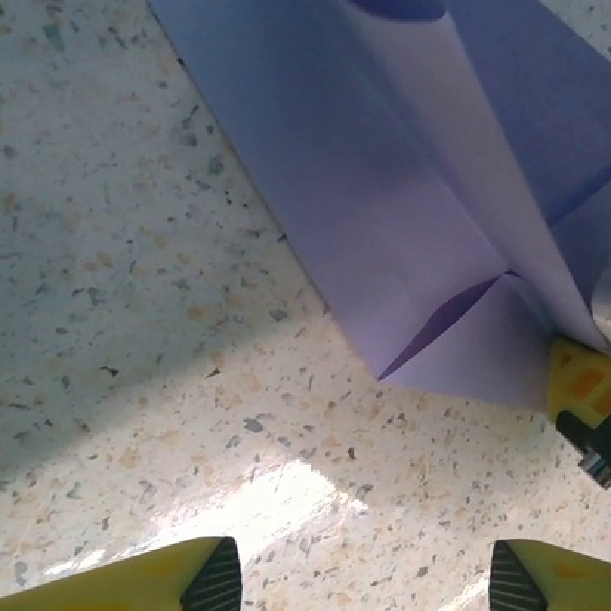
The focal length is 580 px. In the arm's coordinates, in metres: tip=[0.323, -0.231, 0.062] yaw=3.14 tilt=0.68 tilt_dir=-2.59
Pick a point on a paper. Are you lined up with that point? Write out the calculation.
Paper: at (380, 129)
Going straight down, the gripper lands at: (243, 475)
Error right in the image ≈ 0.038 m
Error up in the image ≈ 0.082 m
Image right, in the arm's axes = (cos(yaw), sin(yaw)) = (cos(3.14), sin(3.14)) = (-1.000, 0.002)
Image up, in the arm's axes = (-sin(yaw), cos(yaw)) = (-0.002, -1.000)
Move = error right * image right + error up * image up = 0.038 * (-1.000, 0.002) + 0.082 * (-0.002, -1.000) = (-0.038, -0.082) m
New position = tip + move = (0.323, -0.231) + (-0.038, -0.082) = (0.285, -0.313) m
Length of the move = sqrt((-0.038)^2 + (-0.082)^2) = 0.090 m
Lined up (within 0.02 m)? 0.090 >= 0.02, so no
